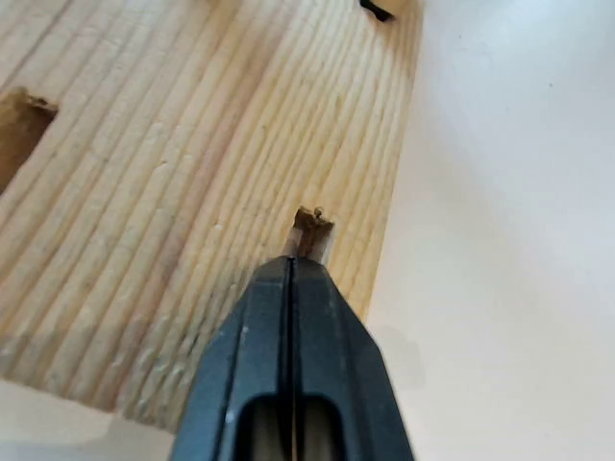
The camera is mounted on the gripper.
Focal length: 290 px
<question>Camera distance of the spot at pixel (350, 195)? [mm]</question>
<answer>approximately 113 mm</answer>
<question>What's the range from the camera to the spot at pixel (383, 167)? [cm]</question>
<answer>approximately 12.5 cm</answer>
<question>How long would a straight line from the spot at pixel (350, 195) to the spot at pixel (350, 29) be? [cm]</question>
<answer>approximately 8.3 cm</answer>
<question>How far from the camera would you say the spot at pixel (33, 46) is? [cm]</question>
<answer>approximately 8.8 cm</answer>
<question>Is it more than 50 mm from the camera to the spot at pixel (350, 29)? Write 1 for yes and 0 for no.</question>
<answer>1</answer>
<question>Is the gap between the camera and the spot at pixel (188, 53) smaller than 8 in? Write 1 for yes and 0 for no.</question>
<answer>1</answer>
